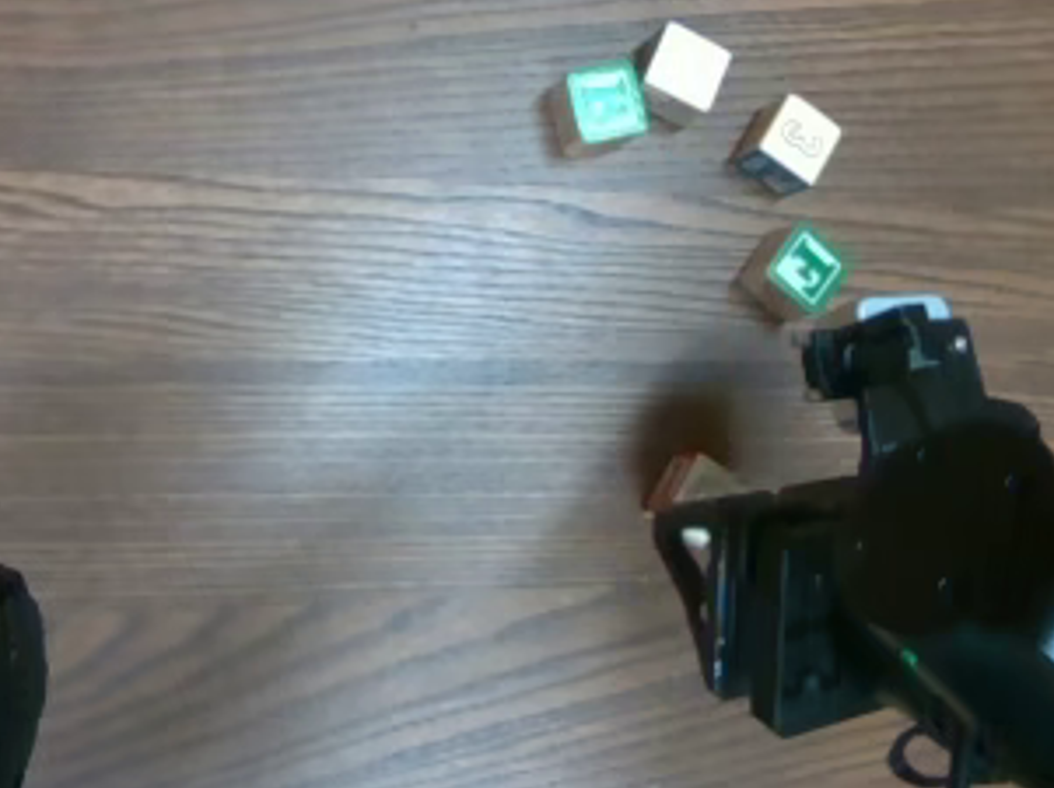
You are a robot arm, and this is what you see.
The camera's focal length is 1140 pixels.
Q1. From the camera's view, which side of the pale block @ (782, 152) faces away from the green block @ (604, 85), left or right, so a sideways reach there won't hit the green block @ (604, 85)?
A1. Right.

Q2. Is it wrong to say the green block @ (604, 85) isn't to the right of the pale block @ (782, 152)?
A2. No.

